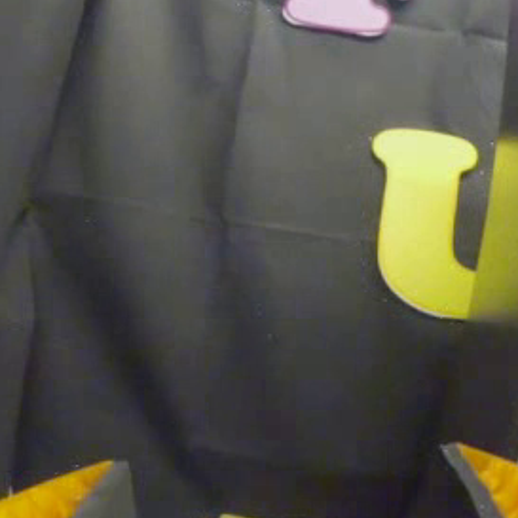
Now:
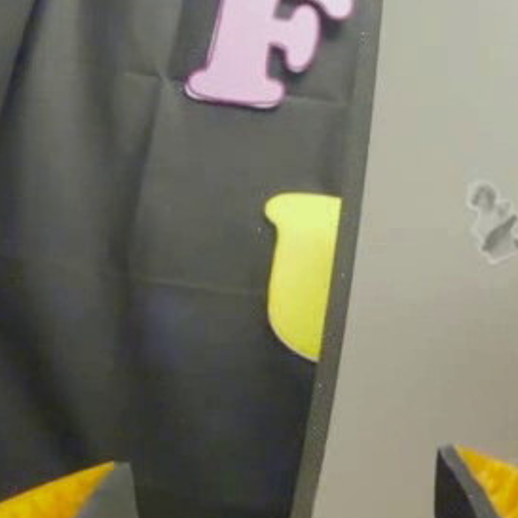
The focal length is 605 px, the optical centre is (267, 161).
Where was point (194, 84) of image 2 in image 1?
[292, 9]
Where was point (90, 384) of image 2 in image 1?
[182, 341]
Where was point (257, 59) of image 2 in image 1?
out of view
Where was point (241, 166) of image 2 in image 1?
[346, 98]
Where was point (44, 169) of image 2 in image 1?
[129, 101]
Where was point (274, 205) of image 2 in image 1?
[382, 142]
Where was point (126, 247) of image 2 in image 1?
[224, 188]
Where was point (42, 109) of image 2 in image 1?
[124, 34]
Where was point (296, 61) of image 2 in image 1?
out of view
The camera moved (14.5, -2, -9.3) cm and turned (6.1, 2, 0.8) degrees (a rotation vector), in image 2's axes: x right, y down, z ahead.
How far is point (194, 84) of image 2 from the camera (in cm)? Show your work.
Same point in image 1: (292, 9)
Lens distortion: too large to triangulate
Depth by eye ~ 112.8 cm
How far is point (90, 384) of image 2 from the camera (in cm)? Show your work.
Same point in image 1: (182, 341)
Lens distortion: too large to triangulate
Depth by eye ~ 92.0 cm
